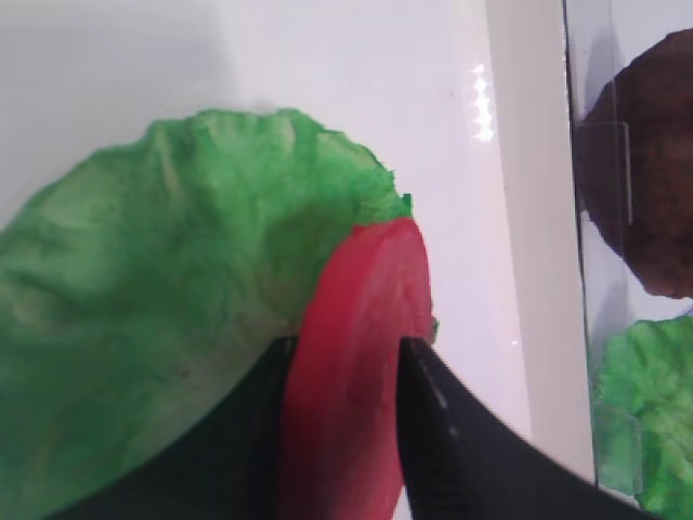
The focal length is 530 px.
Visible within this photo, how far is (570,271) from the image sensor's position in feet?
0.628

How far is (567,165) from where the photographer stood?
17.8cm

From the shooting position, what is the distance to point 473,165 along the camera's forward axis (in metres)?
0.184

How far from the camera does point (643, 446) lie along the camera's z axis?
0.804 feet

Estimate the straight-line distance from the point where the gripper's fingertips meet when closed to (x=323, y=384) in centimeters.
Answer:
3.0

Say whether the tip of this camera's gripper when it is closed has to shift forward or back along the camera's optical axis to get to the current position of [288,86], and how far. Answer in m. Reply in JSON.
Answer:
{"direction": "forward", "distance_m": 0.023}

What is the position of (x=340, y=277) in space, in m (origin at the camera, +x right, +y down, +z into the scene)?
(-0.001, 0.008, 0.100)

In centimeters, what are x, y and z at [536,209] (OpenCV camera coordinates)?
(6.8, -0.9, 19.1)

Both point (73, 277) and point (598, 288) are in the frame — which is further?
point (598, 288)

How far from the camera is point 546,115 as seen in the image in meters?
0.177

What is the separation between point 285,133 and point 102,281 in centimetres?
4.9

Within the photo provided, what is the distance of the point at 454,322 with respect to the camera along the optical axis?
0.627 feet

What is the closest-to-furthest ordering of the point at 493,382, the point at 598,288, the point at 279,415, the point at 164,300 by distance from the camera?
the point at 279,415, the point at 164,300, the point at 493,382, the point at 598,288

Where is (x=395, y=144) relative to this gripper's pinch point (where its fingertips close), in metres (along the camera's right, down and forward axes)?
(0.014, -0.056, 0.045)

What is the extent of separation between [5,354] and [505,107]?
16.0 cm

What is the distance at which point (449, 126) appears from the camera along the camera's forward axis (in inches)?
6.92

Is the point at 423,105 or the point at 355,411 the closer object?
the point at 355,411

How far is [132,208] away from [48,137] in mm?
30

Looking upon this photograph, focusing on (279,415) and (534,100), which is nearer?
(279,415)

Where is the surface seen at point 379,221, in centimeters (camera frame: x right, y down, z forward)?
(0.8, -0.4, 13.5)

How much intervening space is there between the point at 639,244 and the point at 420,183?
0.084 m

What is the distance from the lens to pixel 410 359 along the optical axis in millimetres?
104

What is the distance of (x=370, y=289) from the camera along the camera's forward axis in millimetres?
103

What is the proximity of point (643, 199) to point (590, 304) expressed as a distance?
6.0 centimetres

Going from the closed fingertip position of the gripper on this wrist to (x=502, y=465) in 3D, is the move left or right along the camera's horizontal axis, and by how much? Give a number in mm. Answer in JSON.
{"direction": "right", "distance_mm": 19}

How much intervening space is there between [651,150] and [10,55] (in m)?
0.183

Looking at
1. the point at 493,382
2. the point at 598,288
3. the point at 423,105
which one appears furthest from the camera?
the point at 598,288
